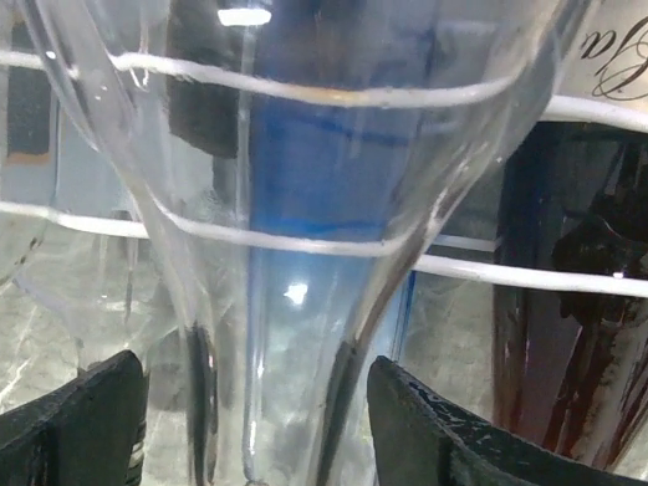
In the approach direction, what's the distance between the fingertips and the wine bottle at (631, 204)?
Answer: 3.5 cm.
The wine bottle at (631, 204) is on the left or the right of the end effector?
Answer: Right.
